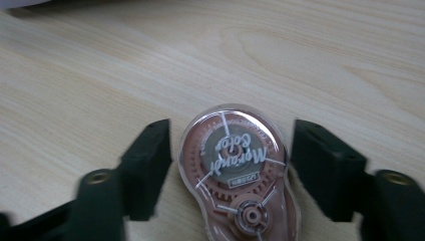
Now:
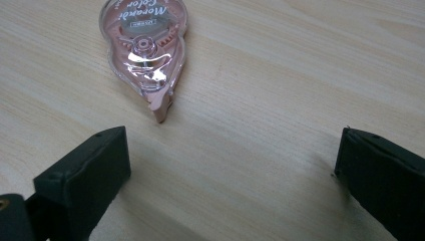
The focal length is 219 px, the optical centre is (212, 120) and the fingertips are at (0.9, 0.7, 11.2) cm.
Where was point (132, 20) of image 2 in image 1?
[228, 174]
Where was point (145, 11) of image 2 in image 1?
[241, 157]
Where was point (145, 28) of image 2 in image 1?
[245, 184]
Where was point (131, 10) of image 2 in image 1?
[223, 156]
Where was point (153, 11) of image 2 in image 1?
[252, 157]
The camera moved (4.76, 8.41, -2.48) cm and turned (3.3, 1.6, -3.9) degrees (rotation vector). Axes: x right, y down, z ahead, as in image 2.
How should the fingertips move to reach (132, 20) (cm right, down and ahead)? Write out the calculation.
Same point in image 1: (228, 174)
Lens distortion: small
Corrected for the turn = (228, 174) rotated by (-3.3, -1.6, 3.9) degrees = (218, 188)
Disparity in y = 188 − 20 = 168 px
Pixels from centre = 188 − 120 = 68 px
Depth = (focal length × move down − pixels from centre × move ahead) / disparity = (219 × 8.41 − 68 × (-2.48)) / 168 = (1841.79 − (-168.64)) / 168 = 2010.43 / 168 = 12.0 cm
Right of the camera = (x − centre x) × depth / focal length = (132 − 212) × 12.0 / 219 = -4.4 cm
Down from the camera = (y − centre y) × depth / focal length = (20 − 120) × 12.0 / 219 = -5.5 cm
From the fingertips = (right, down, depth) − fingertips = (-4.4, -5.5, 12.0) − (0.9, 0.7, 11.2) = (-5.3, -6.2, 0.8) cm
If I closed now, would that point be between the fingertips? no
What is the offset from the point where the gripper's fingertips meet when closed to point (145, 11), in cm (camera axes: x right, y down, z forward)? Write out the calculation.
Same point in image 1: (241, 157)
Lens distortion: small
Corrected for the turn = (241, 157) rotated by (-3.3, -1.6, 3.9) degrees = (232, 172)
Disparity in y = 172 − 11 = 161 px
Pixels from centre = 172 − 120 = 52 px
Depth = (focal length × move down − pixels from centre × move ahead) / disparity = (219 × 8.41 − 52 × (-2.48)) / 161 = (1841.79 − (-128.96)) / 161 = 1970.75 / 161 = 12.2 cm
Right of the camera = (x − centre x) × depth / focal length = (145 − 212) × 12.2 / 219 = -3.7 cm
Down from the camera = (y − centre y) × depth / focal length = (11 − 120) × 12.2 / 219 = -6.1 cm
From the fingertips = (right, down, depth) − fingertips = (-3.7, -6.1, 12.2) − (0.9, 0.7, 11.2) = (-4.6, -6.8, 1.0) cm
If I closed now, would that point be between the fingertips? no
